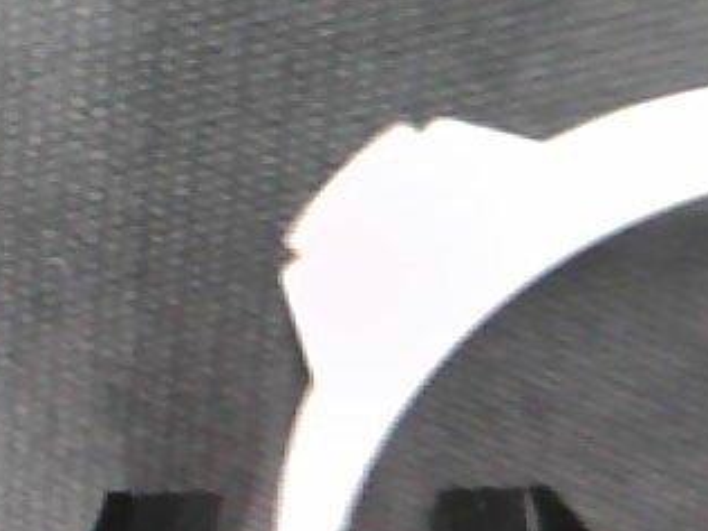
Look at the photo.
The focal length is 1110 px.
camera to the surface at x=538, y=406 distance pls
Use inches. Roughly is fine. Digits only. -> 5
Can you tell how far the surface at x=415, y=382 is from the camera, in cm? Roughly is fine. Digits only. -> 11
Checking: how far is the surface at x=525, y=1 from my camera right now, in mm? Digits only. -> 126
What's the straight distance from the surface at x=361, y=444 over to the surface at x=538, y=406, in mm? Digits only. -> 36
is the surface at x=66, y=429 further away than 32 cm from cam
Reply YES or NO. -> NO
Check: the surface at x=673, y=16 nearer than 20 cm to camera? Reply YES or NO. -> YES
